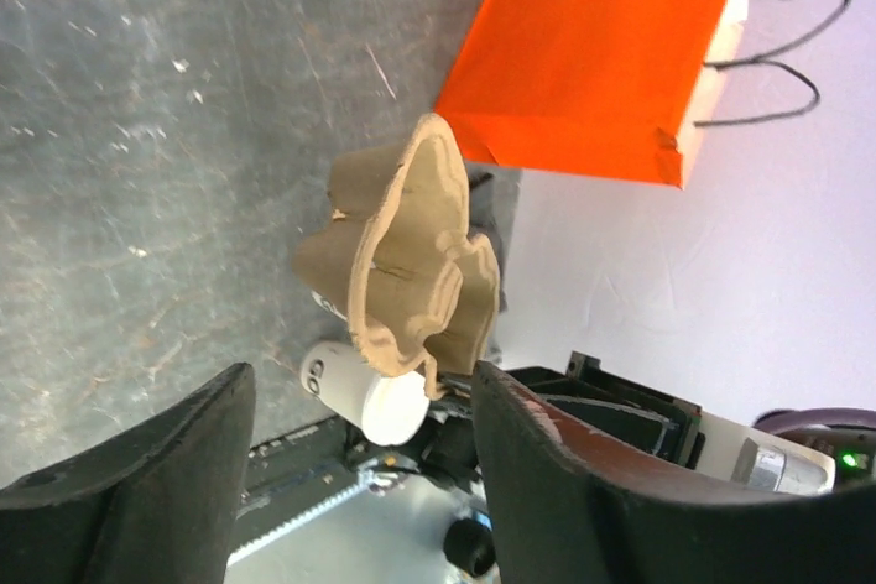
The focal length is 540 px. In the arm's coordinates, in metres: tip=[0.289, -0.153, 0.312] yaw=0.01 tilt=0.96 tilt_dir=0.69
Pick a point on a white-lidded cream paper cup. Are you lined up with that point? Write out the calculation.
White-lidded cream paper cup: at (382, 402)
Going straight down, the gripper lands at: (7, 223)
Error right in the picture: about 0.242 m
Error up in the picture: about -0.194 m
Picture right, in the arm's axes = (cos(yaw), sin(yaw)) = (cos(0.01), sin(0.01)) = (1.000, 0.010)
Picture up, in the arm's axes = (-sin(yaw), cos(yaw)) = (-0.010, 1.000)
Move = error right * picture right + error up * picture up = 0.242 * (1.000, 0.010) + (-0.194) * (-0.010, 1.000) = (0.244, -0.192) m
New position = tip + move = (0.289, -0.153) + (0.244, -0.192) = (0.533, -0.345) m
Distance to move = sqrt(0.244^2 + (-0.192)^2) = 0.310 m
Lined up (within 0.02 m)? 0.310 >= 0.02, so no
